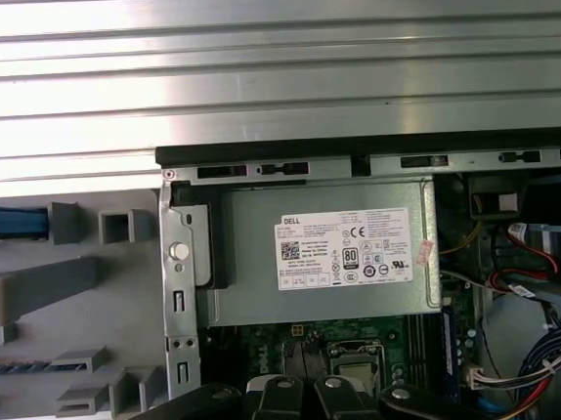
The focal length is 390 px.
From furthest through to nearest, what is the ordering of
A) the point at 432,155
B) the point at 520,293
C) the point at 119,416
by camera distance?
the point at 119,416, the point at 520,293, the point at 432,155

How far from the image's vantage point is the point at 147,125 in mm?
376

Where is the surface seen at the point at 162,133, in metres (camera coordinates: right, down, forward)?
(-0.115, -0.075, 0.376)

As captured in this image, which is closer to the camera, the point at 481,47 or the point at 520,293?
the point at 520,293

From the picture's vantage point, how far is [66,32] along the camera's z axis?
0.375 m

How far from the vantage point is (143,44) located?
377 millimetres

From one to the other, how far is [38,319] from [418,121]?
1.363 ft

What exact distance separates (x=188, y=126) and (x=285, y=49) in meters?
0.123

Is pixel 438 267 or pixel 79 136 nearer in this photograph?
pixel 438 267

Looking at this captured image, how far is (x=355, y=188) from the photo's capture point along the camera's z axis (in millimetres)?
221

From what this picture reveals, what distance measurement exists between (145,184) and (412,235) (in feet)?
0.857

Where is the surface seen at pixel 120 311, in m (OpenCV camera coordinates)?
(-0.152, 0.096, 0.367)

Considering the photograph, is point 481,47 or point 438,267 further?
point 481,47

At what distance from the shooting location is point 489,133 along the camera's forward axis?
213 mm

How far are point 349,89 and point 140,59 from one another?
20.9 cm

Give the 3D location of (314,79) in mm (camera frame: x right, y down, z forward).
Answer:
(33, -129, 381)

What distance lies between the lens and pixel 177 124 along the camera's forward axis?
1.236 feet

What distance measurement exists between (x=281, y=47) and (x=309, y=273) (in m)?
0.255

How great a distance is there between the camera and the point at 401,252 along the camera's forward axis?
8.71 inches

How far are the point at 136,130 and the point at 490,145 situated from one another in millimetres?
308

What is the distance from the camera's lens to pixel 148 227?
0.362 metres

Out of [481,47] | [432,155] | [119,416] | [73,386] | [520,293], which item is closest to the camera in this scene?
[432,155]

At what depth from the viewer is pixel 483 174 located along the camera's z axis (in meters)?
0.222
